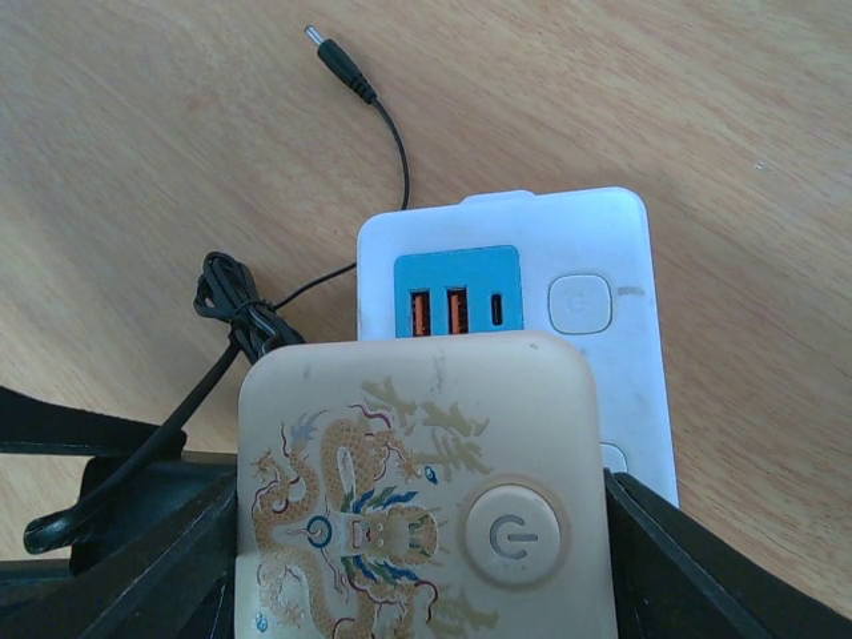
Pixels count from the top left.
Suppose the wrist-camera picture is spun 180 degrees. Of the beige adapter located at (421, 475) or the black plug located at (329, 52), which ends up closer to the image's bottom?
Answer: the black plug
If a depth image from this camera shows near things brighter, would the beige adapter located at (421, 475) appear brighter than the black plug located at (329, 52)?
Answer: yes
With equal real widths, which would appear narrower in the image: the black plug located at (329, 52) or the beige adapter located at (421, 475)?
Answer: the black plug
